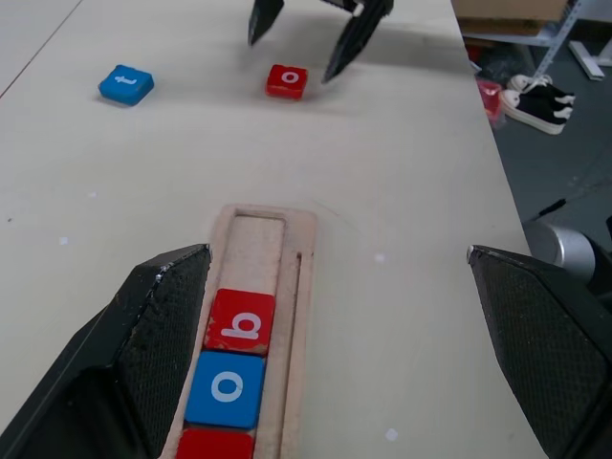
For this image, is the groove at (256, 245) less than 50 centimeters away from the camera? Format: JSON
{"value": true}
Give me the depth of the point at (99, 217). Give it in centimetres. Format: JSON
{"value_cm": 22.8}
How far back from the lens is the point at (271, 62) (centimetres)? Format: JSON
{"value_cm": 33.1}
